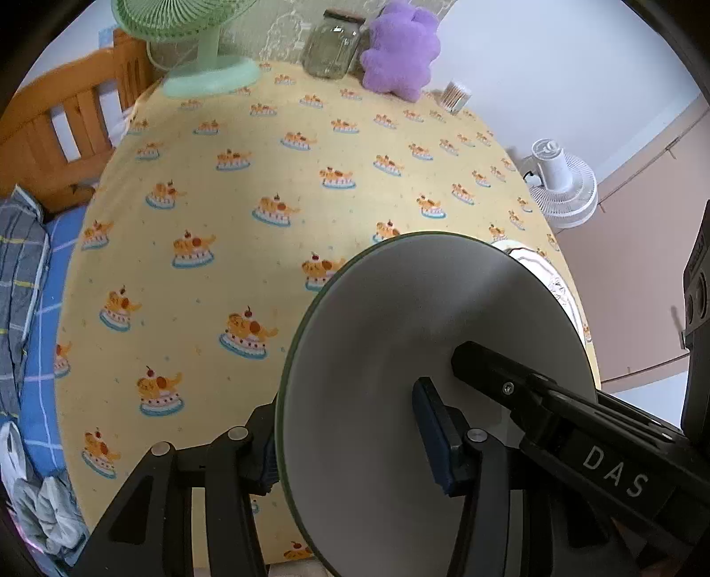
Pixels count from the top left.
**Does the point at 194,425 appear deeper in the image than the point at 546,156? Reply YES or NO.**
NO

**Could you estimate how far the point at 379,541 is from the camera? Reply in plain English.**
The point at 379,541 is at a depth of 0.075 metres.

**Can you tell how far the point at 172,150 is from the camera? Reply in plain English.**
From where the picture was taken, the point at 172,150 is about 0.212 metres away.

